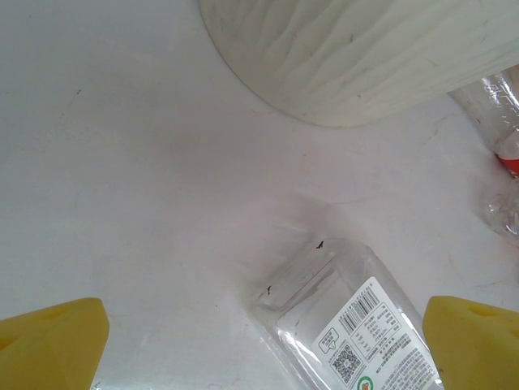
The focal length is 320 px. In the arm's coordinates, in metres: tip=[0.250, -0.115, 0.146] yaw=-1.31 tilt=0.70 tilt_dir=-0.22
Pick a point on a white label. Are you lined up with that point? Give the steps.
White label: at (370, 345)
Going straight down, the gripper lands at: (195, 275)
Error right in the picture: about 0.100 m
Error up in the picture: about -0.042 m
Picture right, in the arm's axes = (cos(yaw), sin(yaw)) = (cos(-1.31), sin(-1.31)) = (0.258, -0.966)
Picture up, in the arm's axes = (-sin(yaw), cos(yaw)) = (0.966, 0.258)
Move = error right * picture right + error up * picture up = 0.100 * (0.258, -0.966) + (-0.042) * (0.966, 0.258) = (-0.015, -0.107) m
New position = tip + move = (0.250, -0.115) + (-0.015, -0.107) = (0.235, -0.222) m
Length of the move = sqrt((-0.015)^2 + (-0.107)^2) = 0.108 m
Lined up (within 0.02 m)? 0.108 >= 0.02, so no
